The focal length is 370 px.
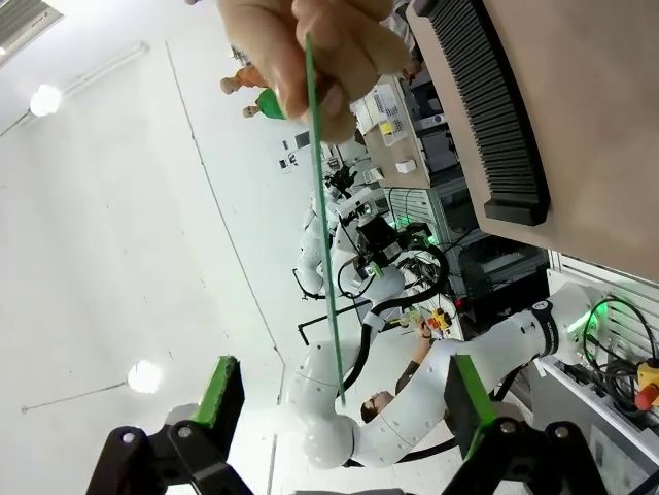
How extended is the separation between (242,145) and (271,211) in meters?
1.053

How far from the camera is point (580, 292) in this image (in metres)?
0.717

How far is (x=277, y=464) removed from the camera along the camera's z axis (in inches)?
134.56

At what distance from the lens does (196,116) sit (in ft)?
16.072

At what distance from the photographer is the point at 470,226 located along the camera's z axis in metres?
1.819

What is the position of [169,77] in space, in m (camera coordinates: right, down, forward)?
(-2.445, -2.682, 4.747)

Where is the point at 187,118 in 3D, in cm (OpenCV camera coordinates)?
(-210.8, -202.2, 488.0)

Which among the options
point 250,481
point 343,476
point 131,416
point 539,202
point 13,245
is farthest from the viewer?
point 131,416

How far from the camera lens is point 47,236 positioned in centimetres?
461.9

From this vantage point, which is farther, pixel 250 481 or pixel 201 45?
pixel 201 45

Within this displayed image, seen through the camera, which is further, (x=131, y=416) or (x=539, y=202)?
(x=131, y=416)

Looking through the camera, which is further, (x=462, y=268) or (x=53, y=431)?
(x=53, y=431)

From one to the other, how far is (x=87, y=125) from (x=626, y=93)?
6218mm

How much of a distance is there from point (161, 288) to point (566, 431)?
5.708 m

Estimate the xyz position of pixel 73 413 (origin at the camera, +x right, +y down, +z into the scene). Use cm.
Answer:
(-379.7, 229.3, 414.7)

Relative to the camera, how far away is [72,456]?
3.680m

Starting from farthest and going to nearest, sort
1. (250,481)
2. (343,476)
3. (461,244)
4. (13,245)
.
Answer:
(13,245), (250,481), (343,476), (461,244)

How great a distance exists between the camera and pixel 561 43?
1.209 feet

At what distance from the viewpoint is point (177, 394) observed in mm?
5351

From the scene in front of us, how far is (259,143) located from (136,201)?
2.024m

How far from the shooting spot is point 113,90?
15.107 ft

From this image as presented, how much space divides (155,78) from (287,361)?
4855 mm

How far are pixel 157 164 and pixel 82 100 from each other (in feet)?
5.863
